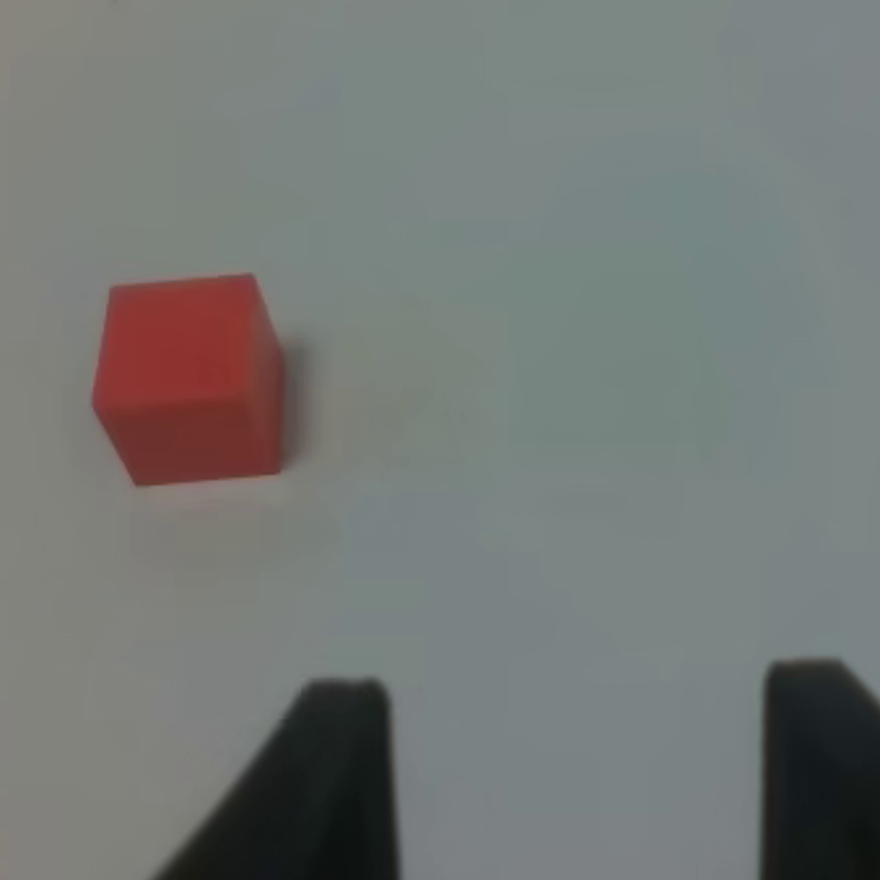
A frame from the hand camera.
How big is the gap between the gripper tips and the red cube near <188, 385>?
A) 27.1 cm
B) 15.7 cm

A

